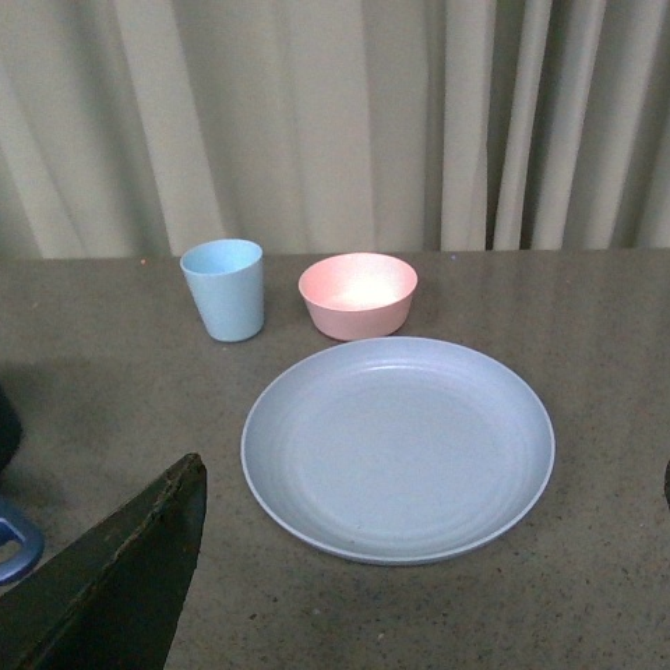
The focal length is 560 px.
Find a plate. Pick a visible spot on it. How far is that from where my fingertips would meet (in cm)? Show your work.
Where the fingertips would meet: pixel (431, 466), depth ≈ 10.0 cm
Plate: pixel (395, 450), depth ≈ 41.6 cm
Forward = object depth − fingertip depth = 41.6 − 10.0 = 31.6 cm
Right of the fingertips ≈ -0.2 cm
Down from the fingertips ≈ 5.9 cm
Distance = √(forward² + right² + down²) = √(31.6² + (-0.2)² + 5.9²) = 32.1 cm
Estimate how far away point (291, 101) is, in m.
0.624
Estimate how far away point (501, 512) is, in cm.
36.1
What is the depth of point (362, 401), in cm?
46.1
